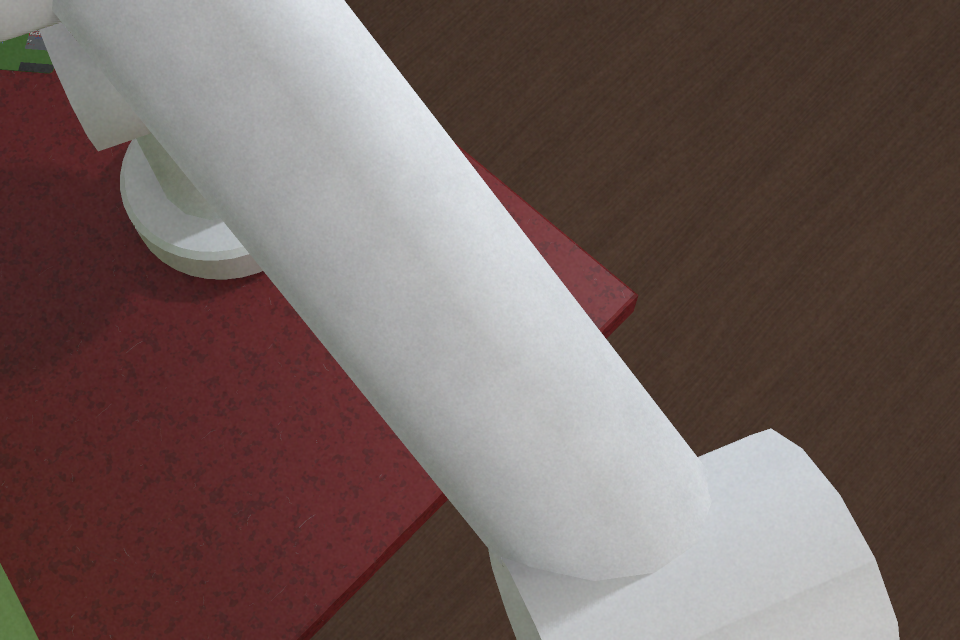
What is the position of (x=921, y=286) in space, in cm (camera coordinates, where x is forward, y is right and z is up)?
(172.5, 66.6, 5.1)

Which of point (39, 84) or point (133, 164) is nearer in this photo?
point (133, 164)

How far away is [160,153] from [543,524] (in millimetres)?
381

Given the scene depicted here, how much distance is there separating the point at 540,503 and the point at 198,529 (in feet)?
1.22

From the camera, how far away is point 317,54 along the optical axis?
327mm

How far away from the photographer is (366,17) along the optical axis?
192.0cm

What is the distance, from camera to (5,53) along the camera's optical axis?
2.578ft

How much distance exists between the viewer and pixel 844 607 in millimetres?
342

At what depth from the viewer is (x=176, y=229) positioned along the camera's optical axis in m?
0.69

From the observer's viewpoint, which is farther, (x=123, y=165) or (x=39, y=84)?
(x=39, y=84)

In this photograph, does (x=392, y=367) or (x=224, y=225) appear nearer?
(x=392, y=367)

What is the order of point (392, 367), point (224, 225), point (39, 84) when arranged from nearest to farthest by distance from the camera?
point (392, 367) → point (224, 225) → point (39, 84)

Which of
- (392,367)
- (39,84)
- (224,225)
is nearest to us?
(392,367)

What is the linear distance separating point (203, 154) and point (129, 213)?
0.39m

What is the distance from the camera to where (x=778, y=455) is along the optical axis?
1.206ft

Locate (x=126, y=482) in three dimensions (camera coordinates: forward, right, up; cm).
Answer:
(66.9, -20.7, -9.5)

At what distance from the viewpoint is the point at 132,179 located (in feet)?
2.32

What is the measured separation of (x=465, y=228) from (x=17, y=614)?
0.42 metres

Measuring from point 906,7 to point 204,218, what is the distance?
1585mm

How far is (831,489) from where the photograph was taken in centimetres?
35.4

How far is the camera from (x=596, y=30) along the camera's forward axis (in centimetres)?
190.9

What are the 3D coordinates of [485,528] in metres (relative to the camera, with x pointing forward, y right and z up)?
(0.357, 0.002, -0.065)
